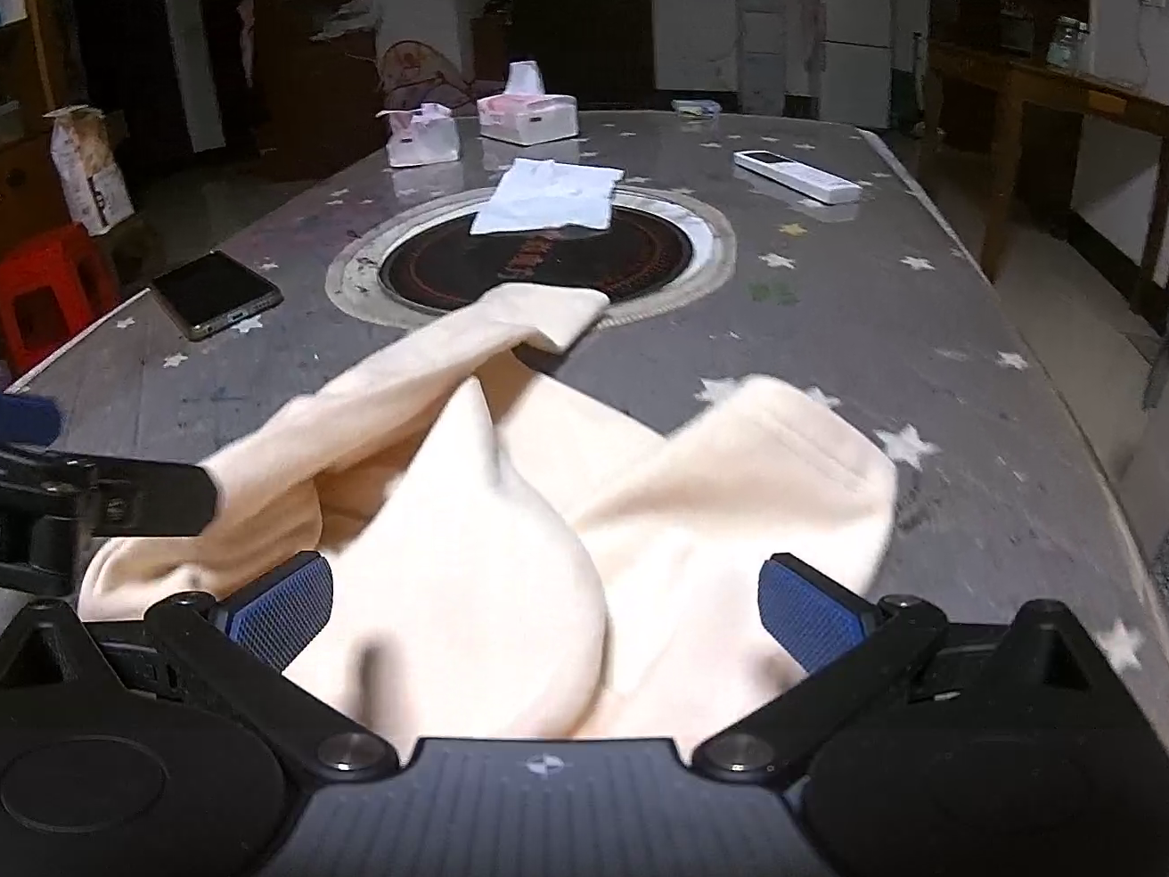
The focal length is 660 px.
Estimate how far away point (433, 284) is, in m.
0.459
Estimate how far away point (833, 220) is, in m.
0.515
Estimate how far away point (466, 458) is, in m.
0.232
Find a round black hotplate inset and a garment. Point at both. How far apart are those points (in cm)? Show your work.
Round black hotplate inset: pixel (443, 269), depth: about 48.4 cm
Garment: pixel (546, 567), depth: about 19.6 cm
Difference across the image: about 16.5 cm
Depth difference = 48.4 - 19.6 = 28.8 cm
Distance = sqrt(difference across the image^2 + depth difference^2) = sqrt(16.5^2 + 28.8^2) = 33.2 cm
